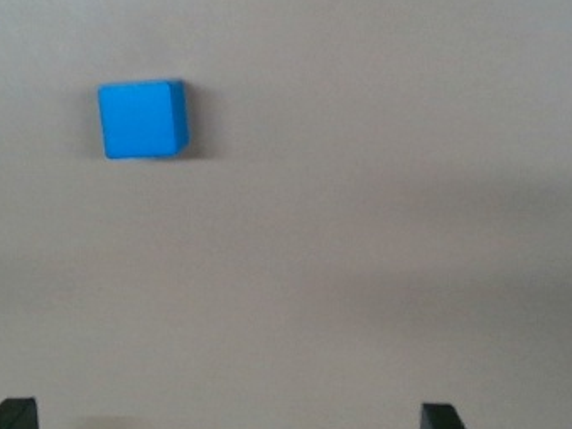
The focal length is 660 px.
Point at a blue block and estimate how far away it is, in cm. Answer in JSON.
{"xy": [145, 119], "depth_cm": 44.7}
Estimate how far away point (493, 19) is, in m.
0.467
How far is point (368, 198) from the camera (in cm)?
49.5
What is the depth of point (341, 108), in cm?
48.3
